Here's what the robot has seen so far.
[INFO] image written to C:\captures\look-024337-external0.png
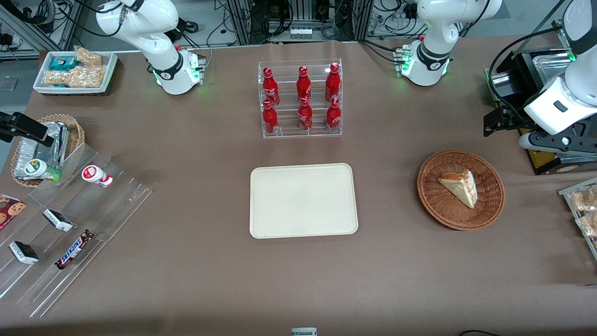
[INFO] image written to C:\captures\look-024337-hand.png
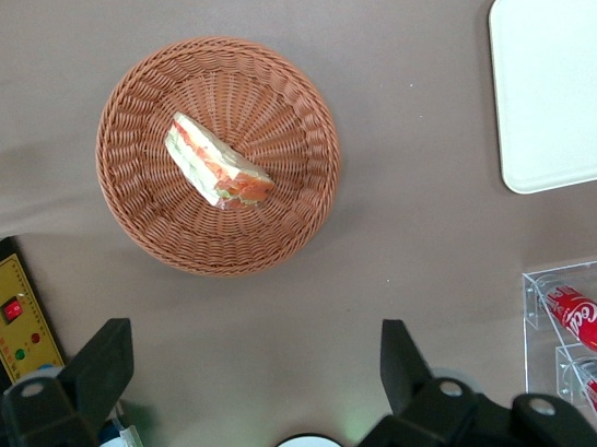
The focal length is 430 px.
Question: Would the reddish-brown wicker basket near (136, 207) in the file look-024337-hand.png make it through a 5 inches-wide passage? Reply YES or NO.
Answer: NO.

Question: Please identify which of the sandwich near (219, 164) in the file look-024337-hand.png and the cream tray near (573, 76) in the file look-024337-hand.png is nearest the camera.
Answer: sandwich

